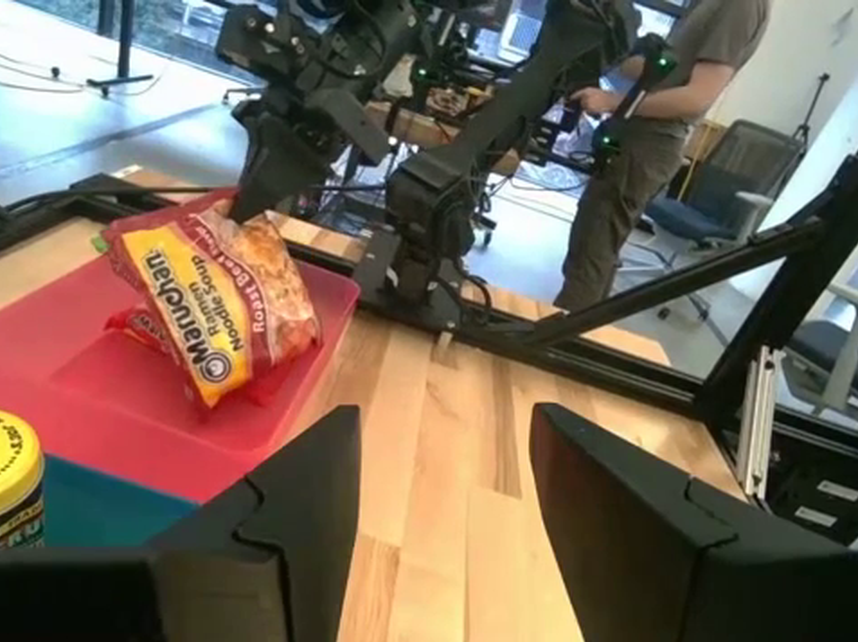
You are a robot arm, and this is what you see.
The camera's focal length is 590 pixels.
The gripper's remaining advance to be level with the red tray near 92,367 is 294 mm.
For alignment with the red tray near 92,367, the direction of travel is left.
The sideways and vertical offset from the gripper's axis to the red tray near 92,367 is 239 mm left and 117 mm down.
